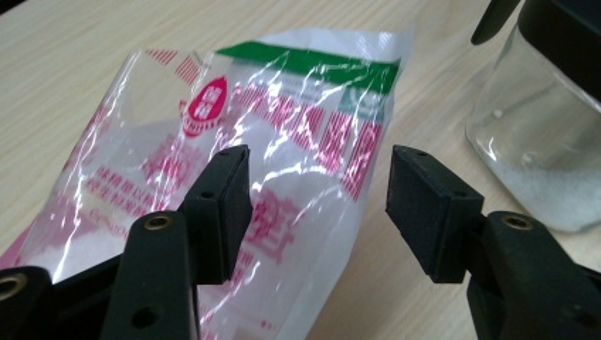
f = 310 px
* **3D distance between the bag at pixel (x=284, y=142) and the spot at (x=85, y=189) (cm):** 8
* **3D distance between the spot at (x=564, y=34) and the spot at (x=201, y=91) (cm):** 13
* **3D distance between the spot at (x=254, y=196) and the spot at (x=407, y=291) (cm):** 8
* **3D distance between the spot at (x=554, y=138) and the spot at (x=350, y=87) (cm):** 10
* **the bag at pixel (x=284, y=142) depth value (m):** 0.12
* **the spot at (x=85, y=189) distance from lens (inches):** 4
